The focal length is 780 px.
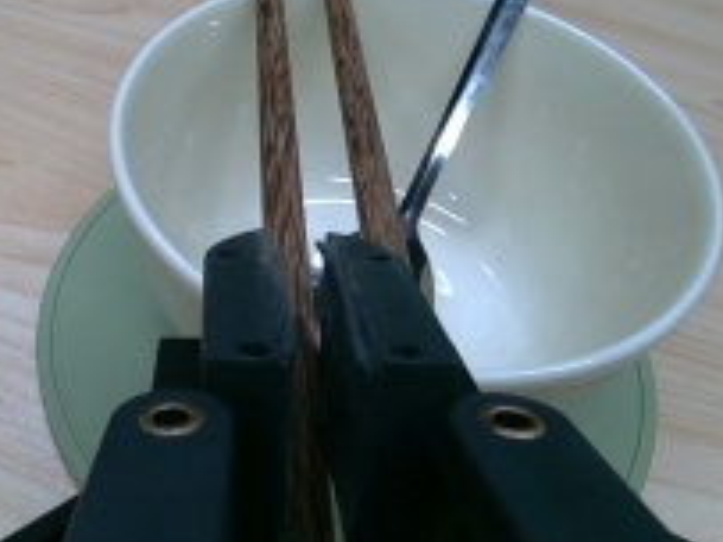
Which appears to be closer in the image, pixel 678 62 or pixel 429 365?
pixel 429 365

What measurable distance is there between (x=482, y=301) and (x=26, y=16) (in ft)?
0.676

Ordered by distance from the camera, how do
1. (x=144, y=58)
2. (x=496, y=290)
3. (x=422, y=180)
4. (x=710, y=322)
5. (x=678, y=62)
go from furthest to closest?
1. (x=678, y=62)
2. (x=710, y=322)
3. (x=496, y=290)
4. (x=422, y=180)
5. (x=144, y=58)

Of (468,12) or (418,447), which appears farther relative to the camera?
(468,12)

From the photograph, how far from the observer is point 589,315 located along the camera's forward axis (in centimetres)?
18.4

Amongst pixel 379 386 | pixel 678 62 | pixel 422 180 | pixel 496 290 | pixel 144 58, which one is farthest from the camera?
pixel 678 62

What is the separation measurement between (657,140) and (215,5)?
10.2 centimetres

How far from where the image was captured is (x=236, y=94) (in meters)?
0.191

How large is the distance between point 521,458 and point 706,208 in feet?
0.347

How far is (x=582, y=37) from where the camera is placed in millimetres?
192

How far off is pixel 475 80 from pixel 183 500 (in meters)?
0.153

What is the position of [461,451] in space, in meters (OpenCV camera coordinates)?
(0.009, 0.016, 0.071)

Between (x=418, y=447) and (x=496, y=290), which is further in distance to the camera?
(x=496, y=290)

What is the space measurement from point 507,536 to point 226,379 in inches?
1.20

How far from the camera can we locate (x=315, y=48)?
0.200 metres

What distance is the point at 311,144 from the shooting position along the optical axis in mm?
212

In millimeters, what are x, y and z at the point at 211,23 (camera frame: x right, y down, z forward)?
(-35, -58, 177)

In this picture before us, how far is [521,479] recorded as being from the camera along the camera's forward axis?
6.7 cm

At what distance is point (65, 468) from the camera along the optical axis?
16.9 cm

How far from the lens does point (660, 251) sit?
166 millimetres

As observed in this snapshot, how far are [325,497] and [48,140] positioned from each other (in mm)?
192

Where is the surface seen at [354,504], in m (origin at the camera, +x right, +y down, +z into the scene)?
(-0.001, 0.025, 0.083)

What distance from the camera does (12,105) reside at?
0.817ft
